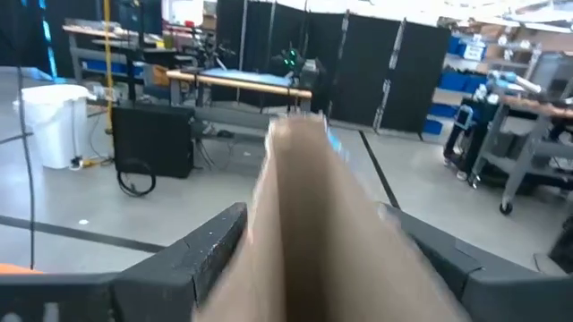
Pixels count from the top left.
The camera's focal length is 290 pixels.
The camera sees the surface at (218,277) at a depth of 0.07 m.
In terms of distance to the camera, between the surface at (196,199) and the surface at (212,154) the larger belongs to the surface at (212,154).
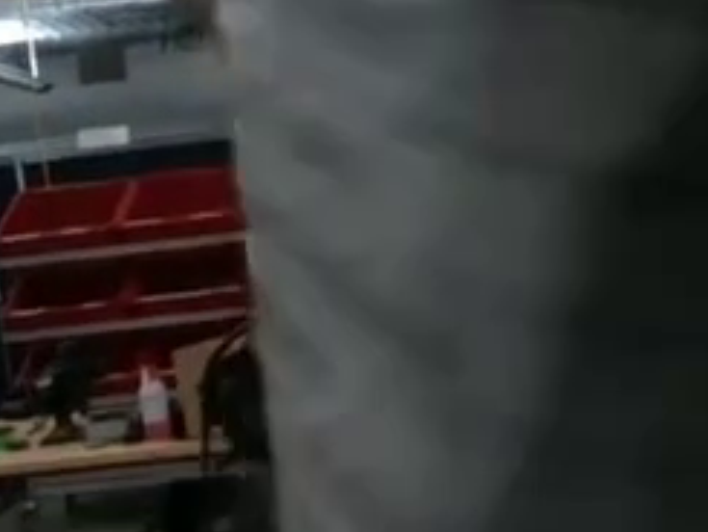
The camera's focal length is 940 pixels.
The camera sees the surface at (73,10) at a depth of 4.51 m.
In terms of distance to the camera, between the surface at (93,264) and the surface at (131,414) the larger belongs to the surface at (93,264).
